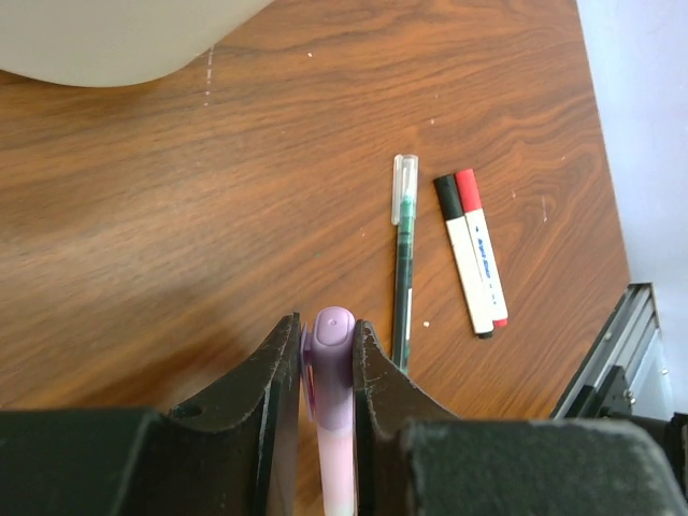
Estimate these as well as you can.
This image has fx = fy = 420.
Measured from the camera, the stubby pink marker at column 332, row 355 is 0.129 m away.
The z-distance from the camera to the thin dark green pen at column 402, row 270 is 0.251 m.
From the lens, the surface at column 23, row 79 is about 0.138 m away.
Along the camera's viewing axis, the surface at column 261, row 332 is 0.192 m out.
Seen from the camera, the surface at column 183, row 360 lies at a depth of 0.168 m.
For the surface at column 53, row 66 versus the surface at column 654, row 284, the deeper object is the surface at column 654, row 284.
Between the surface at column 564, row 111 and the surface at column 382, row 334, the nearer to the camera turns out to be the surface at column 382, row 334.
